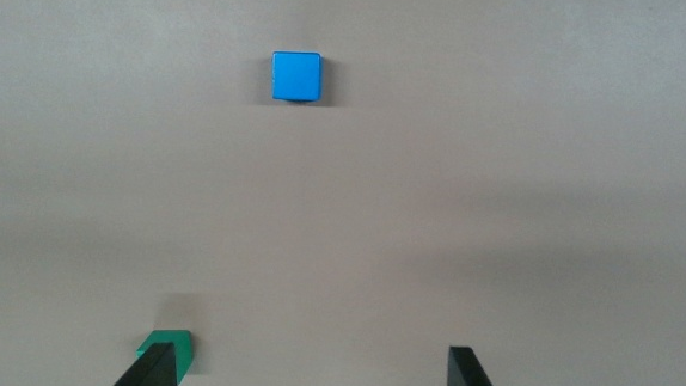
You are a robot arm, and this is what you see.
From the camera's view, would pushing the green cube located at x=185, y=361 on its left side make it slide toward the blue block located at x=298, y=71?
=> yes
Tap the blue block located at x=298, y=71 on its left side, camera view. Does the blue block located at x=298, y=71 end up farther or closer, relative to the green cube located at x=185, y=361?
=> farther
